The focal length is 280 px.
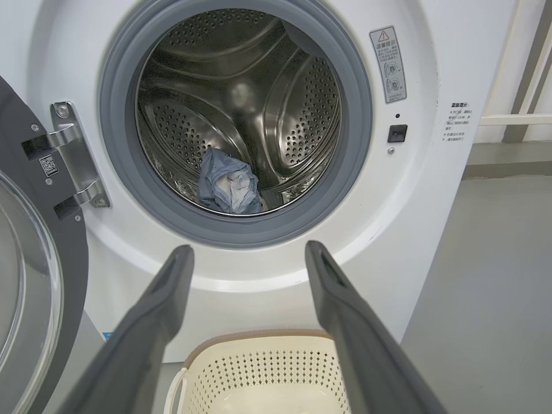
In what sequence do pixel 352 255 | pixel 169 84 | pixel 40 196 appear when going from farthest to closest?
pixel 169 84 > pixel 352 255 > pixel 40 196

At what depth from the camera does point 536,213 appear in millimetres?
973

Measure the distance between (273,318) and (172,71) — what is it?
49.8cm

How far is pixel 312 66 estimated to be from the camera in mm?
525

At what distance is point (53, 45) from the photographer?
246 millimetres

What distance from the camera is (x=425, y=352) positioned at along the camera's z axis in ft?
1.849

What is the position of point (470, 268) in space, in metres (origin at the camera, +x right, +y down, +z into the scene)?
(0.507, 0.160, 0.759)

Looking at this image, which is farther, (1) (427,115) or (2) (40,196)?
(1) (427,115)

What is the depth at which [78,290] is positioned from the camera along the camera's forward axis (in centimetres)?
31.1

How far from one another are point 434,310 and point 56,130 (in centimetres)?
76.2

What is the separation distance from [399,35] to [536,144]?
1.482 metres

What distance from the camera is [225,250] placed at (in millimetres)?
418

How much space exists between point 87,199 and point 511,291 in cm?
89.1

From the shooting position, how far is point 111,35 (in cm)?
25.1

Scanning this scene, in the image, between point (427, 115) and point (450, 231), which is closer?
point (427, 115)

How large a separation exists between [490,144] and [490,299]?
0.968 m

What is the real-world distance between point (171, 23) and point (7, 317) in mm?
307

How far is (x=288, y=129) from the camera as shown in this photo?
0.622 metres

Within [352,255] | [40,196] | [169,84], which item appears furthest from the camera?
[169,84]

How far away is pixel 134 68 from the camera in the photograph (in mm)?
269

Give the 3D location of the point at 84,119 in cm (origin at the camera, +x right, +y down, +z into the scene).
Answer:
(-21.1, -9.6, 29.0)

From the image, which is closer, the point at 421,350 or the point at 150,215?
the point at 150,215

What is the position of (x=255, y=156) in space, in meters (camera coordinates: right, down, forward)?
(-0.050, -0.119, 0.666)
